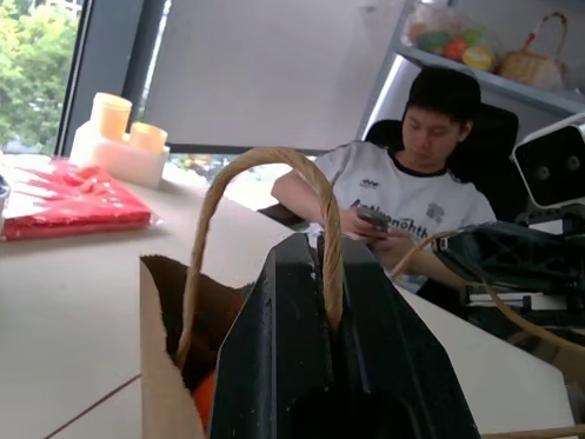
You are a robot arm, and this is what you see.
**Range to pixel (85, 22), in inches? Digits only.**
43.9

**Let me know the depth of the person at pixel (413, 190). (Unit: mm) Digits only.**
1193

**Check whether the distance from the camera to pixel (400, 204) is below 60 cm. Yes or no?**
No

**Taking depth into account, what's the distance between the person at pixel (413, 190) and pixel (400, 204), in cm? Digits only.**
5.1

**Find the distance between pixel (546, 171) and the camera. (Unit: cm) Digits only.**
27.6

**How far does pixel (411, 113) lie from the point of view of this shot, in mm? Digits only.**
1139

